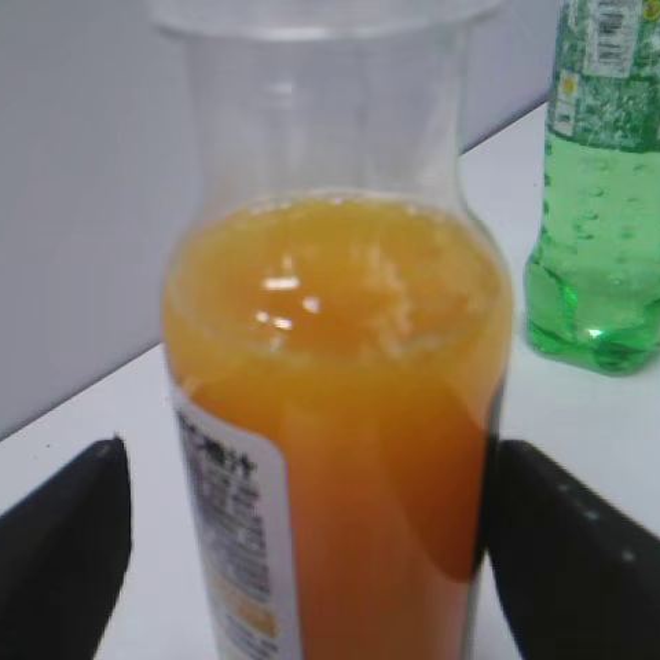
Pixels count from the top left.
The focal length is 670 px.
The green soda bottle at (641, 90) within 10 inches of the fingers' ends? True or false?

True.

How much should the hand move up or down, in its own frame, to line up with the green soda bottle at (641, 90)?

Up 2.5 inches.

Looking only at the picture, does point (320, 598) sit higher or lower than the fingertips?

Lower.

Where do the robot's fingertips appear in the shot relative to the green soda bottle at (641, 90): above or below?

Below.

